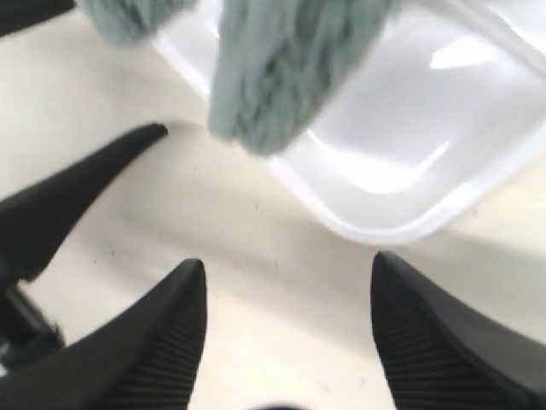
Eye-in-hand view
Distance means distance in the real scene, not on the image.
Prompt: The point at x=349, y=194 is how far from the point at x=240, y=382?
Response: 0.116 metres

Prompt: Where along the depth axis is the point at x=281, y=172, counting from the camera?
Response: 0.178 metres

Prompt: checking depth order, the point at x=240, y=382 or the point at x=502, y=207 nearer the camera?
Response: the point at x=502, y=207

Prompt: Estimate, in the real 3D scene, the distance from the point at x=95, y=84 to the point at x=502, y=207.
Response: 0.192 metres

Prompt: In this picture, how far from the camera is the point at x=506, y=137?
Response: 0.146 metres

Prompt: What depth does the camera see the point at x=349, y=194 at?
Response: 0.172 metres

